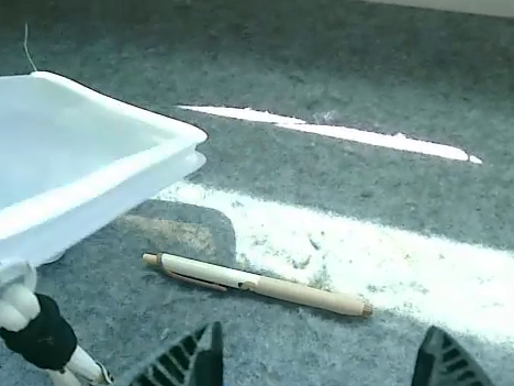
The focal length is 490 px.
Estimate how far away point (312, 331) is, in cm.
28.4
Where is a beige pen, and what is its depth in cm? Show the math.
Position in the image: (211, 275)
Endpoints: (143, 260), (371, 312)
Apparent size = sqrt((371 - 143)^2 + (312 - 260)^2) = 234 px
Physical size ≈ 14.4 cm
Distance = focal length * physical size / apparent size = 490 * 14.4 / 234 = 30.2 cm
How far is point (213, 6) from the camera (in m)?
0.462
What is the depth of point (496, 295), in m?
0.285
